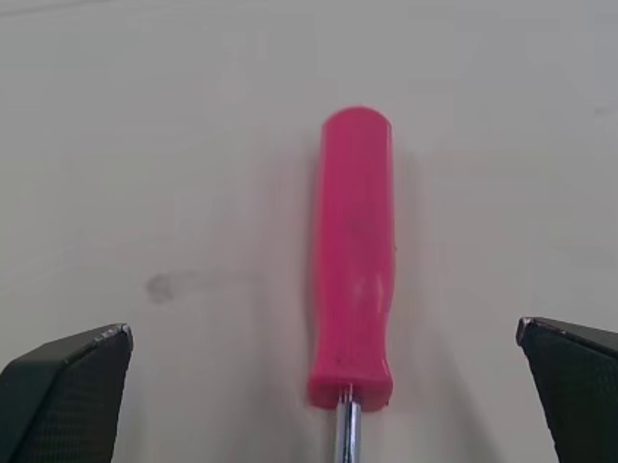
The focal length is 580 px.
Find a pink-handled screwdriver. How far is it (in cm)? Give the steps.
Location: (354, 275)
Endpoints: (310, 372), (389, 373)
Size in the image = √((389 − 310)² + (373 − 372)²) = 79 px
Actual size ≈ 1.7 cm
Depth = focal length × actual size ÷ size in the image = 580 × 1.7 ÷ 79 = 12.5 cm
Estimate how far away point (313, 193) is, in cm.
17.2
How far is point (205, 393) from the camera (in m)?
0.134
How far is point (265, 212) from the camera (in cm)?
16.8
